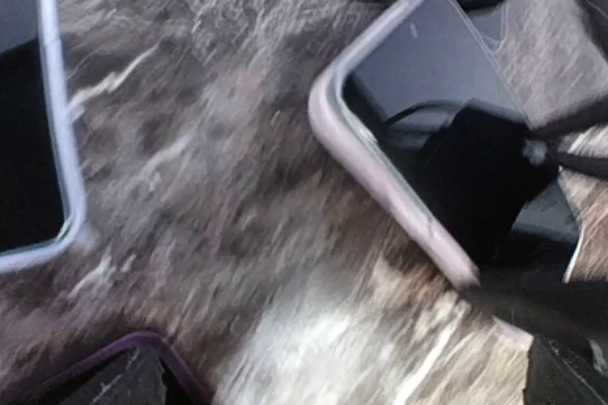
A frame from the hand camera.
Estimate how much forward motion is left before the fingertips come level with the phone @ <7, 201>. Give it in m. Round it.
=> 0.03 metres.
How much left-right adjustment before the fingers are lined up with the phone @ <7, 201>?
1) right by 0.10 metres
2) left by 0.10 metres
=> 2) left by 0.10 metres
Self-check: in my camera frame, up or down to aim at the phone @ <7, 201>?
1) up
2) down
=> 1) up
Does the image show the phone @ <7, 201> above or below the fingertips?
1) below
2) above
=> 2) above
